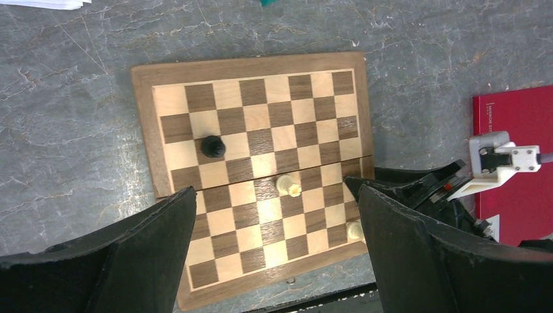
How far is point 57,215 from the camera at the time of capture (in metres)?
0.305

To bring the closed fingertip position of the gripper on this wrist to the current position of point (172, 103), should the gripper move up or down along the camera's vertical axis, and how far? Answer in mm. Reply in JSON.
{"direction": "up", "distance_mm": 79}

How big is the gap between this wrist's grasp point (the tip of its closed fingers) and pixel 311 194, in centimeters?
23.3

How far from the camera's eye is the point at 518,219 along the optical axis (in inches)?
21.85

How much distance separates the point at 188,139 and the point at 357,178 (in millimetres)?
216

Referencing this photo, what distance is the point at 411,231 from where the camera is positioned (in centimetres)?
9.1

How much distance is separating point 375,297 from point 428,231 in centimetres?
44.3

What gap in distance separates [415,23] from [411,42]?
0.096 ft

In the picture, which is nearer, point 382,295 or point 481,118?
point 382,295

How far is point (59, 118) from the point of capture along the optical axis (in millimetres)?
296

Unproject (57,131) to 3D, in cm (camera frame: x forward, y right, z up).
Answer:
(29.7, -23.7, 2.8)

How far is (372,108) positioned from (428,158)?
0.142 meters

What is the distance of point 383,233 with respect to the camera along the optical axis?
0.376 feet

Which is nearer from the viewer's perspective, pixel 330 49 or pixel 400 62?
pixel 330 49

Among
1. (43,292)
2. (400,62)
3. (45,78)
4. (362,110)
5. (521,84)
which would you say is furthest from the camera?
(521,84)

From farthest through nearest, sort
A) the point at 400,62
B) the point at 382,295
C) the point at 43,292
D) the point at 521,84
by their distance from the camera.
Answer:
the point at 521,84, the point at 400,62, the point at 382,295, the point at 43,292

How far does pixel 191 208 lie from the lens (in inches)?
5.48

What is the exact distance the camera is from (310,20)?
1.233 ft

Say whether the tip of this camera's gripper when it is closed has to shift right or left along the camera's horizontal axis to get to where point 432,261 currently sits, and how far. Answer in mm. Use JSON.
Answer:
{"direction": "right", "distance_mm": 44}

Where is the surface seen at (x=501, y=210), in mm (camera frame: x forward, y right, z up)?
(534, 421, -100)

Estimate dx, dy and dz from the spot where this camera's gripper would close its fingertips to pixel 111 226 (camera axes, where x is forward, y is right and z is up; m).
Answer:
(-0.056, -0.054, -0.004)

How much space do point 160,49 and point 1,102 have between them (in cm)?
16.1

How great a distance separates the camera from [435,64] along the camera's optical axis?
1.490 ft

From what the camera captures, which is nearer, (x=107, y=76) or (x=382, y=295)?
(x=382, y=295)

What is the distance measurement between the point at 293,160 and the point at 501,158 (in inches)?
8.40

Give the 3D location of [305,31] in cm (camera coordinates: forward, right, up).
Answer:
(37.5, 3.2, 16.8)

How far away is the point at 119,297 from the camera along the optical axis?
0.254 feet
